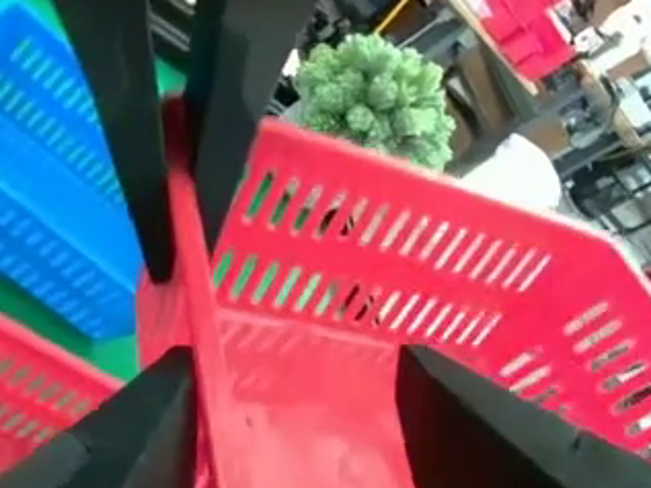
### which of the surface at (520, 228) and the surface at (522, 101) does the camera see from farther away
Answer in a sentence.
Of the surface at (520, 228) and the surface at (522, 101), the one sitting further away is the surface at (522, 101).

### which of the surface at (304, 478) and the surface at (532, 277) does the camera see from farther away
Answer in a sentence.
Of the surface at (304, 478) and the surface at (532, 277), the one sitting further away is the surface at (532, 277).

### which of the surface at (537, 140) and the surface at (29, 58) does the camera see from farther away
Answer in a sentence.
Of the surface at (537, 140) and the surface at (29, 58), the one sitting further away is the surface at (537, 140).

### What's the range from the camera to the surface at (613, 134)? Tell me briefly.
The surface at (613, 134) sits 375.9 cm from the camera.

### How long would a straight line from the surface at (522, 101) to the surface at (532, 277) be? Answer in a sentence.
Measured point to point, the surface at (522, 101) and the surface at (532, 277) are 344.9 cm apart.

